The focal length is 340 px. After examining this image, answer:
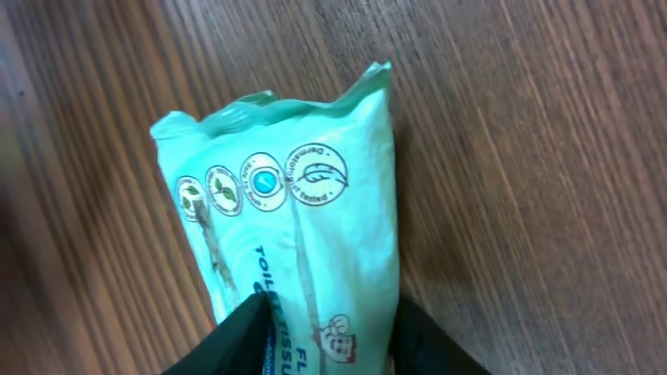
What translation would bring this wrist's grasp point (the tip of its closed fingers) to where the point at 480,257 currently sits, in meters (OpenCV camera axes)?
(0.047, -0.013, 0.009)

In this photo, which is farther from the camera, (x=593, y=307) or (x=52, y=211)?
(x=52, y=211)

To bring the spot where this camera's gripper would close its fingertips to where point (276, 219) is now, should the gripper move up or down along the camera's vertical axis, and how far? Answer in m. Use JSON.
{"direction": "up", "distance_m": 0.027}

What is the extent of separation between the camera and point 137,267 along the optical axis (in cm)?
14.6

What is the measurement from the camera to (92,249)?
15.2cm

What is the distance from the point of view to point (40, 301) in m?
0.169

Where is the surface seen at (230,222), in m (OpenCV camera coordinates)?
(-0.027, 0.010, 0.092)

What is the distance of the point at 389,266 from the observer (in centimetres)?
8.7

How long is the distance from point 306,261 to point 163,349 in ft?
0.355

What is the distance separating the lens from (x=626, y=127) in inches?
3.46

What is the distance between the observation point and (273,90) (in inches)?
4.53

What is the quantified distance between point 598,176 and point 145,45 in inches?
6.18

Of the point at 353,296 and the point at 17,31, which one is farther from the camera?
the point at 17,31

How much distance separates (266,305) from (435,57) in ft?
0.278

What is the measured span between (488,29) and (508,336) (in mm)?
92

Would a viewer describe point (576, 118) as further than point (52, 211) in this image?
No

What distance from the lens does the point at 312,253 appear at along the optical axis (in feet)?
0.273

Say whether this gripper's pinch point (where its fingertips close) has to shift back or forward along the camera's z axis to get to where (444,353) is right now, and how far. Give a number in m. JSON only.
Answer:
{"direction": "back", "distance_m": 0.033}

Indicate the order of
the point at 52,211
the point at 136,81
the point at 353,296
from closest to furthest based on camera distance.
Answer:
the point at 353,296 < the point at 136,81 < the point at 52,211

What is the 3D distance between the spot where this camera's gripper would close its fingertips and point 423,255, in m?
0.036

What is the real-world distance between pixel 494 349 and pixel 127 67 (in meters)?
0.167

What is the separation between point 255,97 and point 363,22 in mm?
43

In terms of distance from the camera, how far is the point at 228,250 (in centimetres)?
9.5

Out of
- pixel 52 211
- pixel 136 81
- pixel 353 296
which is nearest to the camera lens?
pixel 353 296

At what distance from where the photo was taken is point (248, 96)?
0.117 metres

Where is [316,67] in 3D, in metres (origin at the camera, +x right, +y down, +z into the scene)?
(-0.005, -0.039, 0.110)

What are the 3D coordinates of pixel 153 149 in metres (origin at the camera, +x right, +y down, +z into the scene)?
(-0.070, -0.015, 0.134)
